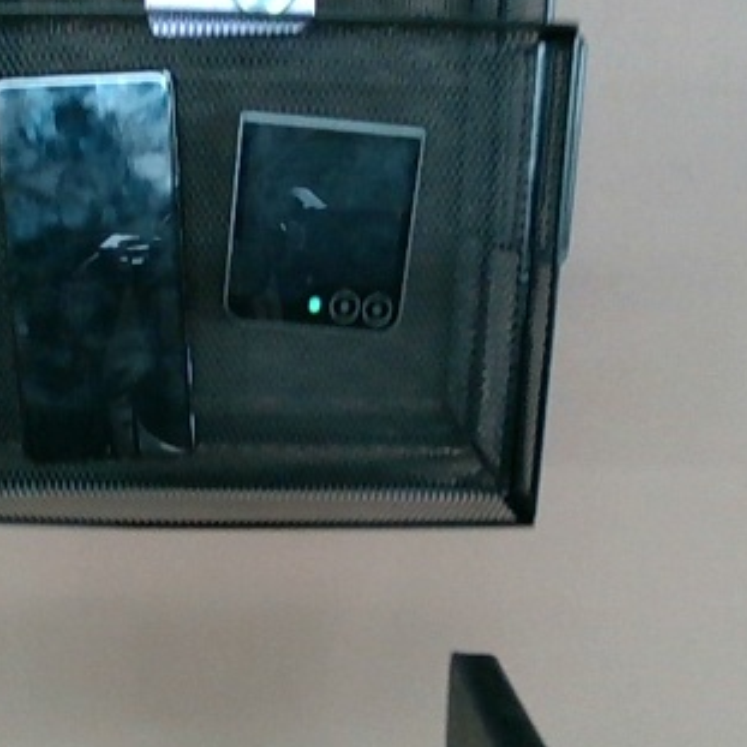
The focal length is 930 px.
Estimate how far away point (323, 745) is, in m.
0.58
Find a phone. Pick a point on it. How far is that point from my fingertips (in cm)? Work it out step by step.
Where the fingertips would meet: pixel (182, 671), depth ≈ 16.4 cm
Phone: pixel (85, 138), depth ≈ 36.8 cm
Ahead = object depth - fingertip depth = 36.8 - 16.4 = 20.4 cm
Right of the fingertips ≈ -5.2 cm
Down from the fingertips ≈ -13.7 cm
Distance = √(ahead² + right² + down²) = √(20.4² + (-5.2)² + (-13.7)²) = 25.1 cm
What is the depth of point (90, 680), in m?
0.56
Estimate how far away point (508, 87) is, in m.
0.41
